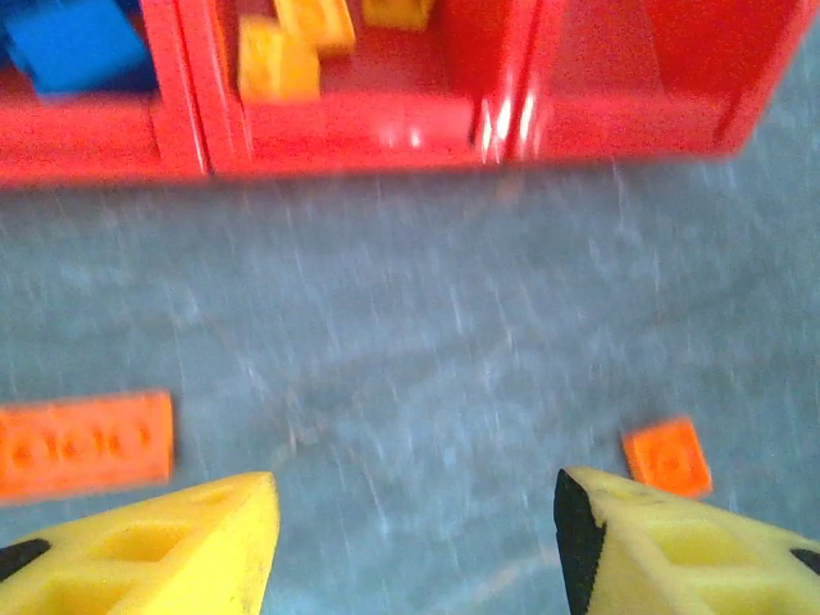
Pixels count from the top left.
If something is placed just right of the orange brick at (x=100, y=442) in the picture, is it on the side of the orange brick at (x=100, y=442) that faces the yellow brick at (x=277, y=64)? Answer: yes
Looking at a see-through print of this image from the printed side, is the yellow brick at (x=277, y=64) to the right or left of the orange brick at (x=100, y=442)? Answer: right
